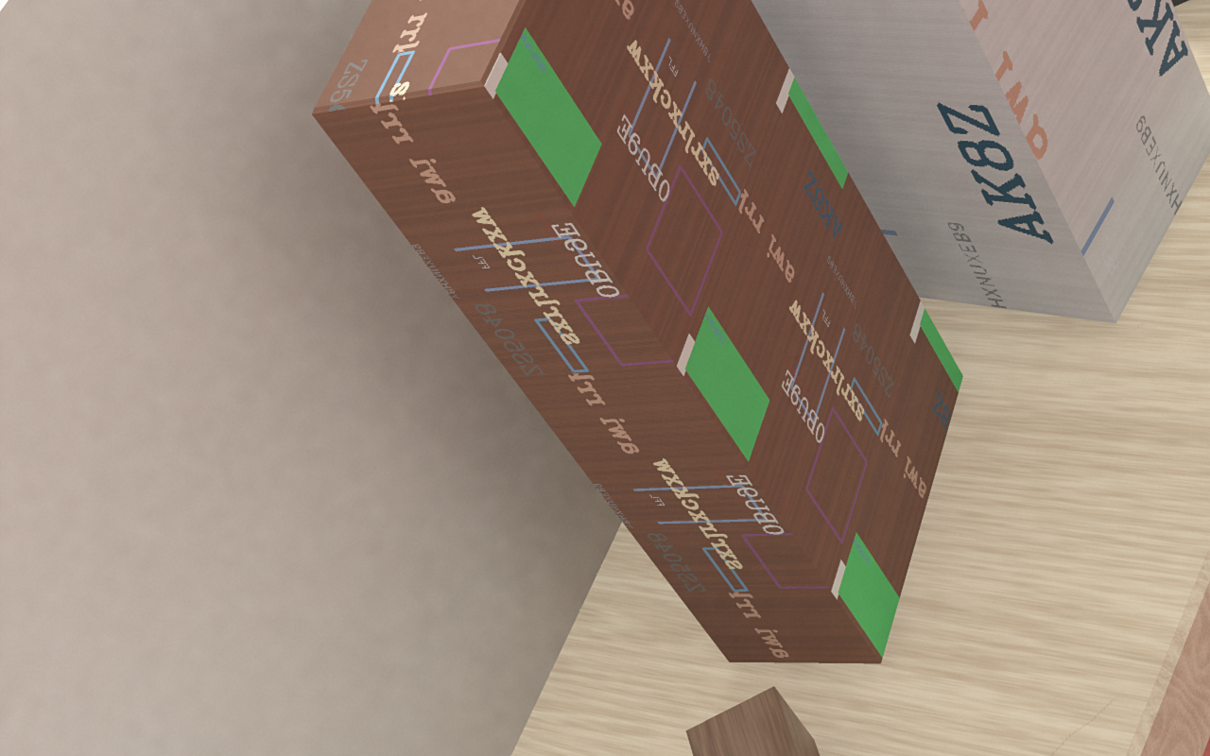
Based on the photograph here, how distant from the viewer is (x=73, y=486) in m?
0.44

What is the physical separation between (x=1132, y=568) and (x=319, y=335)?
18.5cm

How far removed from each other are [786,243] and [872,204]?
3.18 inches

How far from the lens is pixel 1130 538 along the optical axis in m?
0.50

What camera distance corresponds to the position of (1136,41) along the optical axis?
0.54 metres

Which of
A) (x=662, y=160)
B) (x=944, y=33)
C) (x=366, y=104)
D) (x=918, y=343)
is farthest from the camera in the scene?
(x=918, y=343)

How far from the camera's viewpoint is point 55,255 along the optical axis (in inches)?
17.10

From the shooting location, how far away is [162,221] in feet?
1.50

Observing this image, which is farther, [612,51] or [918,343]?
[918,343]

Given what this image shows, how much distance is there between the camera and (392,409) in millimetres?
512

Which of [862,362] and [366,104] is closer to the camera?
[366,104]

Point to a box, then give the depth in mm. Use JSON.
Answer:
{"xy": [670, 291], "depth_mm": 445}

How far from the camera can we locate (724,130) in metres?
0.47

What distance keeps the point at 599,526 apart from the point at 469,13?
19.3 cm

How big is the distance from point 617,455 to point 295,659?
83 mm

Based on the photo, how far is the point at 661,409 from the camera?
1.507 ft

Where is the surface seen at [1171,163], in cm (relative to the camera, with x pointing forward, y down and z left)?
(55.5, -5.2, -13.9)

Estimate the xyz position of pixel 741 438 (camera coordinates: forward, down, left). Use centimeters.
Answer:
(46.5, 1.2, -2.8)
